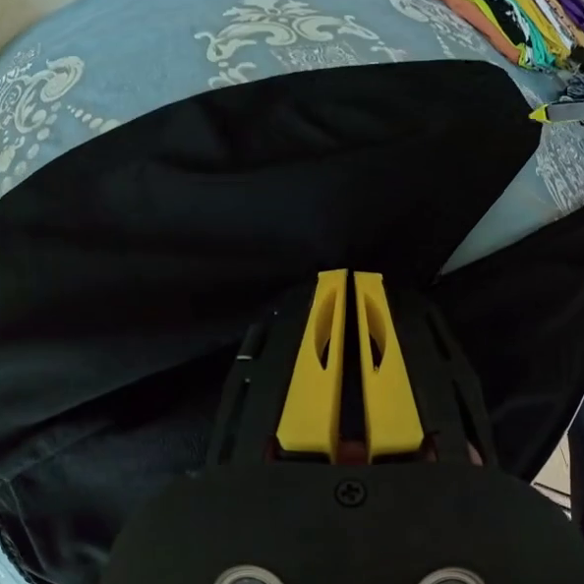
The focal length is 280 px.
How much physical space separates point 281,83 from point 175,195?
0.576 ft

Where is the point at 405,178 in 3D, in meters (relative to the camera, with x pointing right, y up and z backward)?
(0.110, 0.115, -0.247)

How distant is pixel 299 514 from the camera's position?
0.046m

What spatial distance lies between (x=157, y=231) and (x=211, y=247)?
0.168 feet

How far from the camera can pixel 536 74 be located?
0.414 meters

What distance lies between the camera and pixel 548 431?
8.47 inches

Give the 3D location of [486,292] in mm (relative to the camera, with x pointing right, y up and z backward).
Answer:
(196, -1, -237)

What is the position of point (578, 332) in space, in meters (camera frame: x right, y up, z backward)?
(0.378, -0.061, -0.236)

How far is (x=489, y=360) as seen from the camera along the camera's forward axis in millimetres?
221

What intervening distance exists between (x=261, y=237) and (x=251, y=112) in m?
0.135

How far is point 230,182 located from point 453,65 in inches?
16.87

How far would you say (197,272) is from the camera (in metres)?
0.221

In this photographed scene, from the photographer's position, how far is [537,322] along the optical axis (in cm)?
23.2

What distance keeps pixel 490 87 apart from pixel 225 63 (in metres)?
0.427

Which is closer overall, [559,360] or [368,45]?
[559,360]

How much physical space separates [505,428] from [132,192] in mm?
424

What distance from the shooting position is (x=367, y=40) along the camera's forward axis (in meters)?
0.320

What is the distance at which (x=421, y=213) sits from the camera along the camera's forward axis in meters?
0.242

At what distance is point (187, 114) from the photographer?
0.768 ft

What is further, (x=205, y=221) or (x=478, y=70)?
(x=478, y=70)
